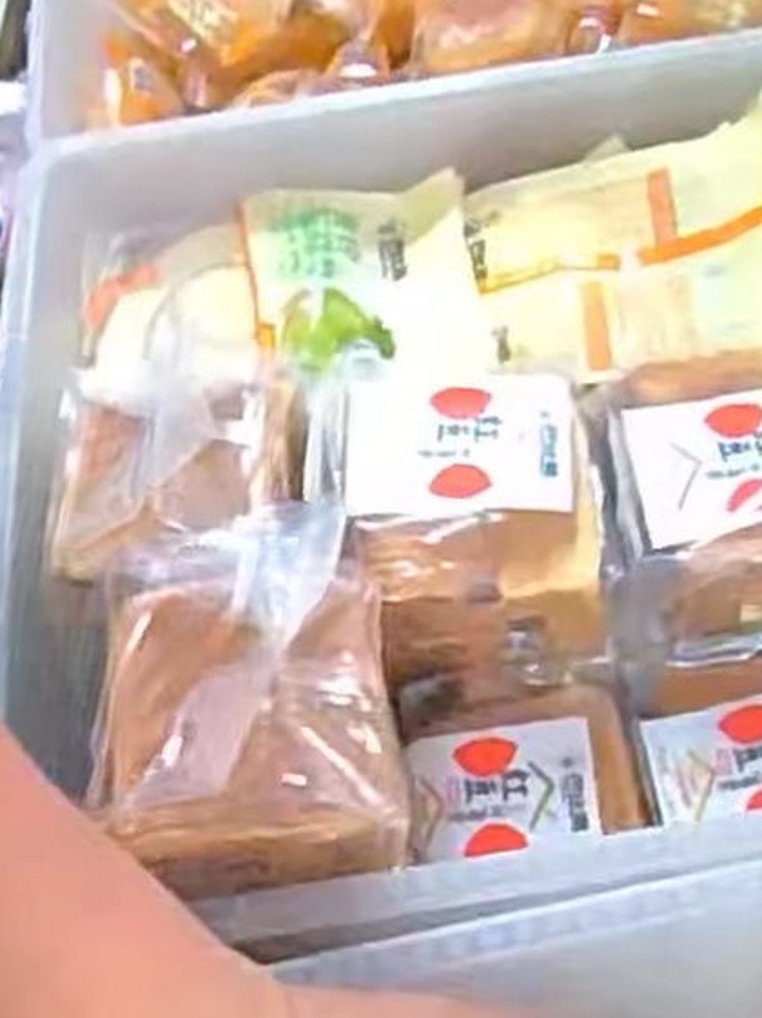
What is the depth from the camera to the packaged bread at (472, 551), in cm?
45.3
